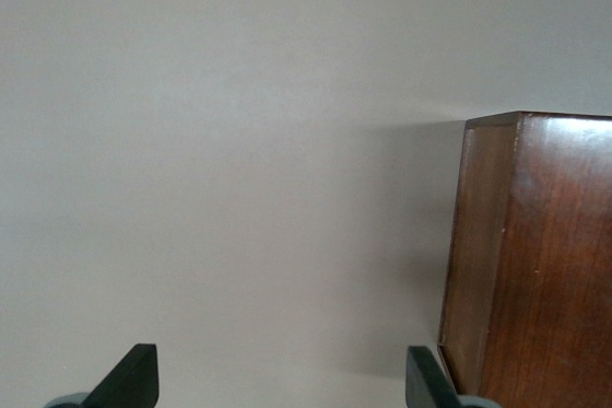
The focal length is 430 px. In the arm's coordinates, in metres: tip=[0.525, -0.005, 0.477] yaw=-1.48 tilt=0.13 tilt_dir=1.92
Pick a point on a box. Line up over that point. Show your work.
Box: pixel (556, 281)
Spot straight below the gripper: (343, 210)
Offset right in the image ≈ 0.218 m
Offset up in the image ≈ -0.043 m
Image right, in the arm's axes = (cos(yaw), sin(yaw)) = (cos(-1.48), sin(-1.48)) = (0.091, -0.996)
Image up, in the arm's axes = (-sin(yaw), cos(yaw)) = (0.996, 0.091)
Move = offset right · image right + offset up · image up = 0.218 · (0.091, -0.996) + (-0.043) · (0.996, 0.091) = (-0.023, -0.221) m
New position = tip + move = (0.525, -0.005) + (-0.023, -0.221) = (0.502, -0.226) m
Length of the move = √((-0.023)² + (-0.221)²) = 0.222 m
Lined up before moving (within 0.02 m)? 0.222 ≥ 0.02, so no
